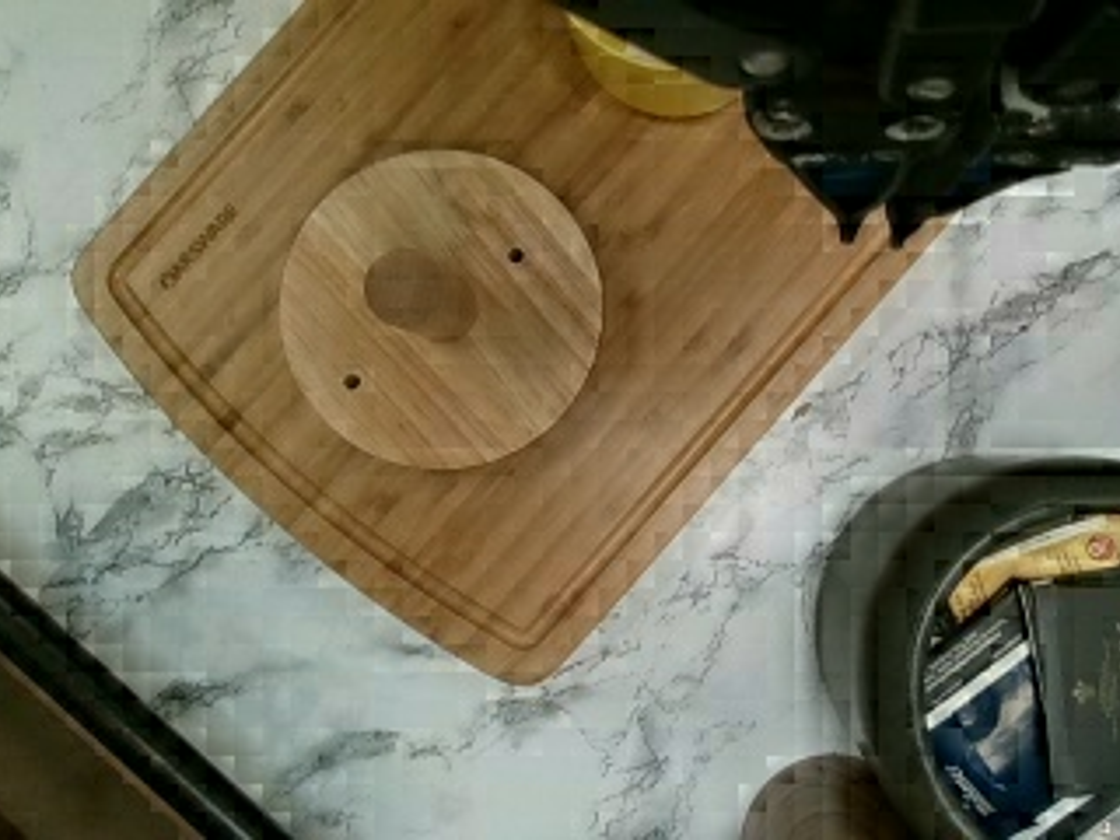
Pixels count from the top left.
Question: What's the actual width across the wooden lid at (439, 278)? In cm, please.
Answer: Approximately 14.1 cm

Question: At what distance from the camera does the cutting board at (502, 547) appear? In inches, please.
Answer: Approximately 19.7 in

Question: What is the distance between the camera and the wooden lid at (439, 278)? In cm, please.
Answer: Approximately 41.6 cm

